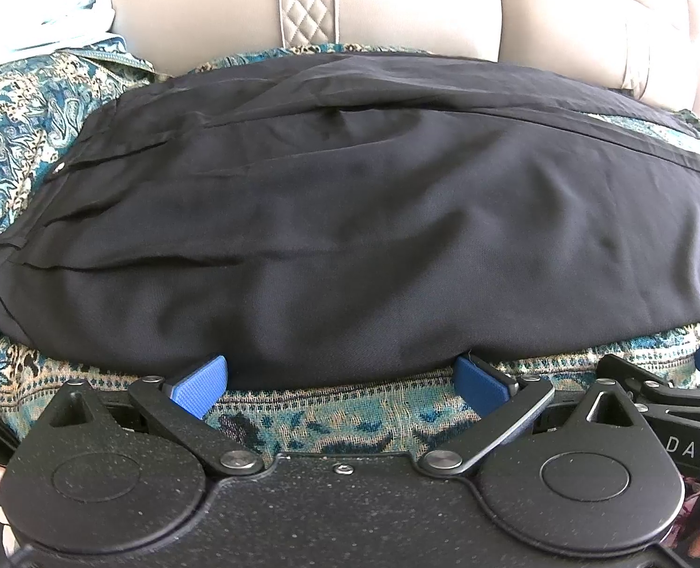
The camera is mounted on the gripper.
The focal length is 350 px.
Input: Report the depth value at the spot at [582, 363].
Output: 150 mm
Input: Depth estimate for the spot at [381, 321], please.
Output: 151 mm
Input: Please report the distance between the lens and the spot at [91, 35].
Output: 356 mm
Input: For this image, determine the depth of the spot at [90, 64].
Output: 357 mm
